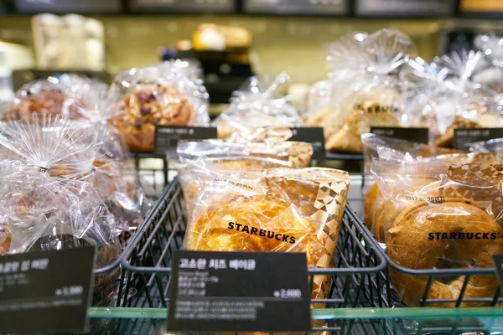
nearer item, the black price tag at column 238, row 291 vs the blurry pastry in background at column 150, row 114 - The black price tag.
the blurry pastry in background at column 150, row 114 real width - 0.102 meters.
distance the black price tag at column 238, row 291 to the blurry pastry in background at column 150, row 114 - 0.381 meters.
